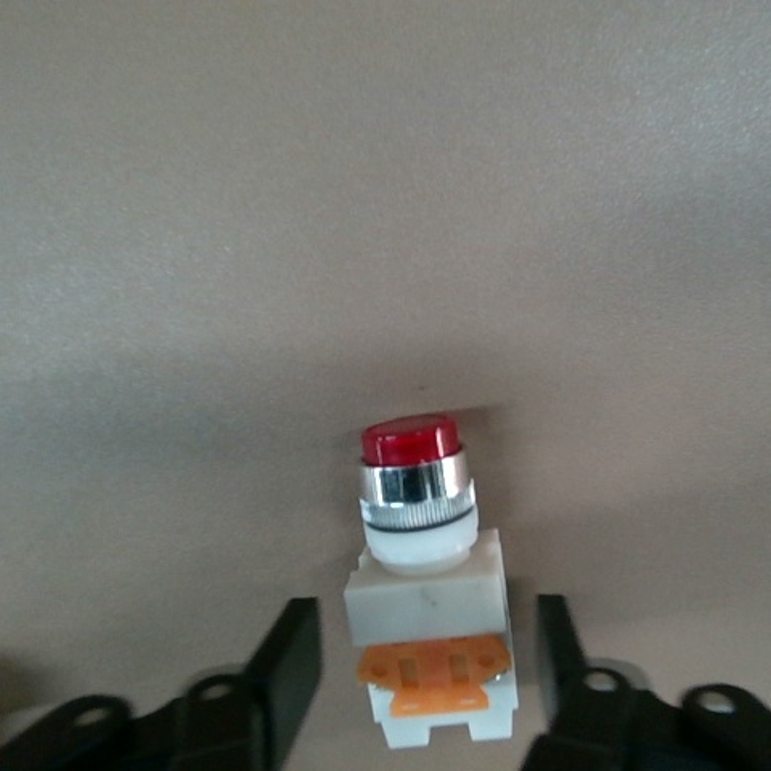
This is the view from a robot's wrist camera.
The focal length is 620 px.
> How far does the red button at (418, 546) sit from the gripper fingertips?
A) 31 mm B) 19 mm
A
